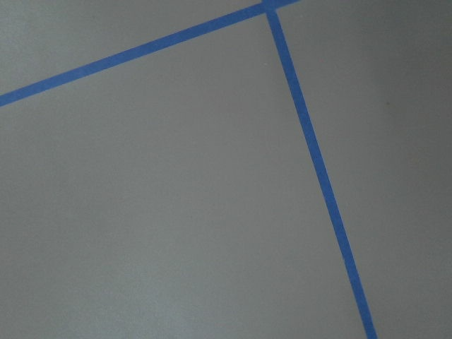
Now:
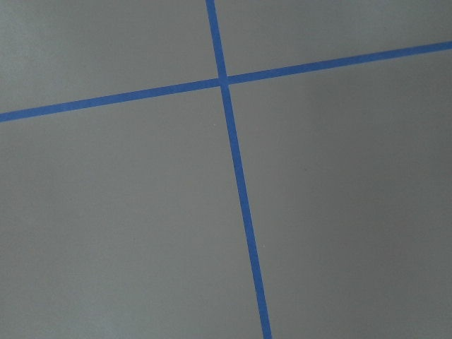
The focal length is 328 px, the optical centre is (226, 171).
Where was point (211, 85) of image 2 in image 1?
[254, 14]
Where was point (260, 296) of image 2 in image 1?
[349, 263]
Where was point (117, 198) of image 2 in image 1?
[162, 172]
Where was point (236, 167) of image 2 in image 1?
[300, 113]
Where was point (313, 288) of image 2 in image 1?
[412, 246]
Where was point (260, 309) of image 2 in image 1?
[351, 278]
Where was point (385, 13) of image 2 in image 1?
out of view
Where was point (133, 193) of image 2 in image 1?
[180, 164]
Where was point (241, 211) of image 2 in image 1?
[314, 166]
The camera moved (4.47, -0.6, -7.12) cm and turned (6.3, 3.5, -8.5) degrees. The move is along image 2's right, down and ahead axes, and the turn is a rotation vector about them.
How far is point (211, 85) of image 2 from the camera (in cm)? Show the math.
Match in image 1: (254, 14)
Lens distortion: small
With the camera's turn undone = (254, 14) rotated by (-6.3, -3.5, 8.5) degrees = (252, 61)
Parallax in x = 252 - 211 = 41 px
Pixels from centre = 252 - 226 = 26 px
Depth = (focal length * move right - pixels from centre * move ahead) / parallax = (328 * 4.47 - 26 * (-7.12)) / 41 = (1466.16 - (-185.12)) / 41 = 1651.28 / 41 = 40.3 cm
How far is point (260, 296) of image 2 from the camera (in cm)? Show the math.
Match in image 1: (349, 263)
Lens distortion: small
With the camera's turn undone = (349, 263) rotated by (-6.3, -3.5, 8.5) degrees = (313, 317)
Parallax in x = 313 - 260 = 53 px
Pixels from centre = 313 - 226 = 87 px
Depth = (focal length * move right - pixels from centre * move ahead) / parallax = (328 * 4.47 - 87 * (-7.12)) / 53 = (1466.16 - (-619.44)) / 53 = 2085.6 / 53 = 39.4 cm
